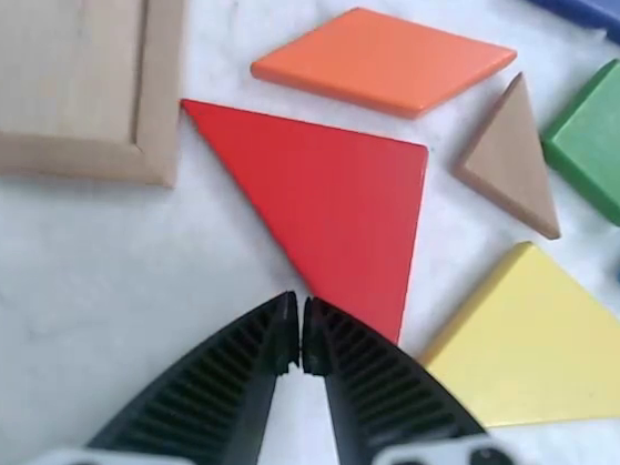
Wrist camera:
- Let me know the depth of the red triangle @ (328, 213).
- 16cm from the camera.
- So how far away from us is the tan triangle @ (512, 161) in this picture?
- About 16cm from the camera.
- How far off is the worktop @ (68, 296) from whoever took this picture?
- Estimated at 15cm.
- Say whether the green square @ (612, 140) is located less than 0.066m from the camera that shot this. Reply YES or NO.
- NO.
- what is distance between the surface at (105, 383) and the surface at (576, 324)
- Straight line: 15cm.
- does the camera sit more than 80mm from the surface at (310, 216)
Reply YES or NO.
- YES.
